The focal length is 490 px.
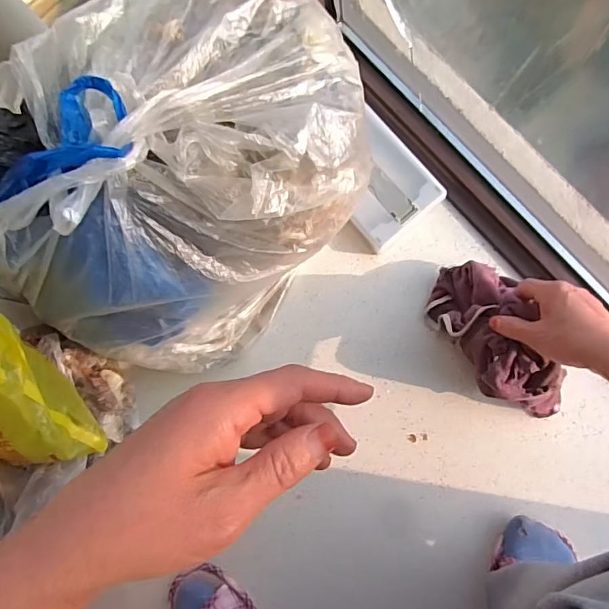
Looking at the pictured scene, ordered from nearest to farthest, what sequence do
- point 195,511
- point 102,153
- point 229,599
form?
point 195,511, point 102,153, point 229,599

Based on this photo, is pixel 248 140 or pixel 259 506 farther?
pixel 248 140

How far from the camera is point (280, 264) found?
48.3 centimetres

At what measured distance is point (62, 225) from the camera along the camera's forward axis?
1.265 ft

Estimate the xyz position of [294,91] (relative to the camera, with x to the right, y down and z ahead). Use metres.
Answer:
(-0.008, -0.182, 0.448)

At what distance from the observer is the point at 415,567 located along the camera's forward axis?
0.574 m

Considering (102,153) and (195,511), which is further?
(102,153)

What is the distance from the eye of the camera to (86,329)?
519mm

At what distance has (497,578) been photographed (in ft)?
1.676

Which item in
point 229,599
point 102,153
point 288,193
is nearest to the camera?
point 102,153

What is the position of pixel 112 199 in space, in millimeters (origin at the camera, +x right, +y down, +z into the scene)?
(-154, -83, 412)

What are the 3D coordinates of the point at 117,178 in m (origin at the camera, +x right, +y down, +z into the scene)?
(-0.149, -0.098, 0.410)

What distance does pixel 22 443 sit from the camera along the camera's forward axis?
466 mm

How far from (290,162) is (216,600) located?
1.659 feet

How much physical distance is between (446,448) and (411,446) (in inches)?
1.65

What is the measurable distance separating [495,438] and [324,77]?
0.440 metres

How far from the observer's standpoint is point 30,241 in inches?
16.60

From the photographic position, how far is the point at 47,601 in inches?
6.79

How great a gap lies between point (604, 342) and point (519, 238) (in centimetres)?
21.6

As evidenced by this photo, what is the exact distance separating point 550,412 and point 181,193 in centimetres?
47.4

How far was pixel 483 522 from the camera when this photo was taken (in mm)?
567

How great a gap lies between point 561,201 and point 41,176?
1.865ft

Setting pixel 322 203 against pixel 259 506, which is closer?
pixel 259 506
